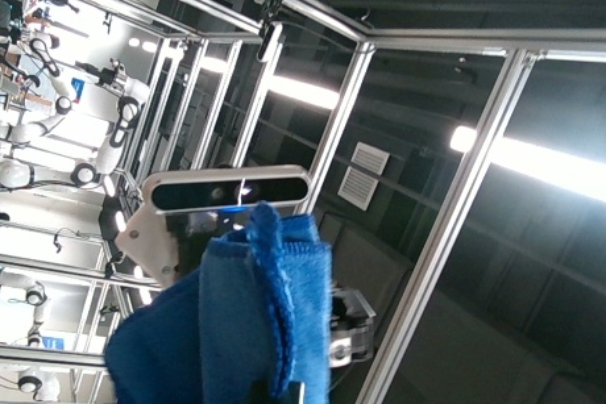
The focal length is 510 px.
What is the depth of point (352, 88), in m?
1.516
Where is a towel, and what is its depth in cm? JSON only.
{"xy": [245, 320], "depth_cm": 15.9}
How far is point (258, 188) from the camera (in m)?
0.360
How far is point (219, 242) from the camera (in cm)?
17.1
